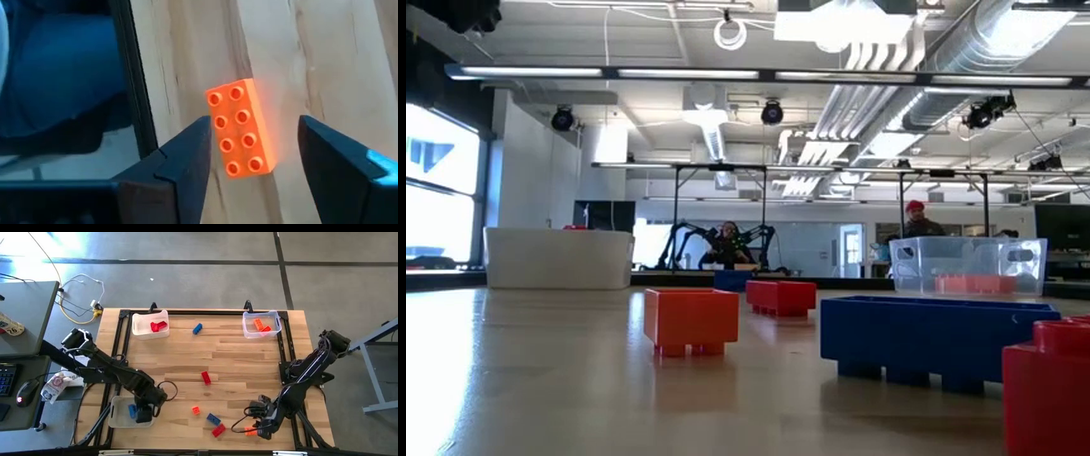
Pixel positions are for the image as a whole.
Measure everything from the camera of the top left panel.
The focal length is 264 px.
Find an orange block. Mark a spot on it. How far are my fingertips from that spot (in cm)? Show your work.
Where the fingertips would meet: pixel (259, 126), depth ≈ 10.9 cm
Orange block: pixel (240, 130), depth ≈ 18.2 cm
Forward = object depth - fingertip depth = 18.2 - 10.9 = 7.3 cm
Right of the fingertips ≈ -0.6 cm
Down from the fingertips ≈ 1.5 cm
Distance = √(forward² + right² + down²) = √(7.3² + (-0.6)² + 1.5²) = 7.5 cm
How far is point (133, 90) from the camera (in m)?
0.23
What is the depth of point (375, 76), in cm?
16.8
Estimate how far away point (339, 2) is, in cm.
17.2
